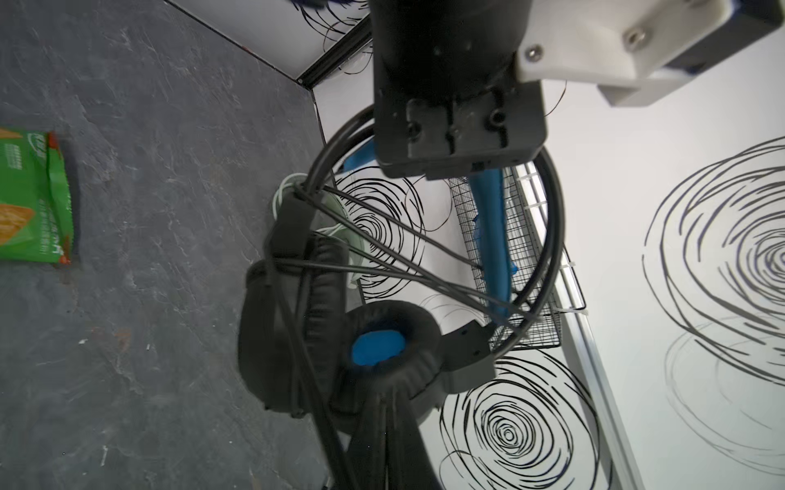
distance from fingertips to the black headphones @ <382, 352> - 4 inches
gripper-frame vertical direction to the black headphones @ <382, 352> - down
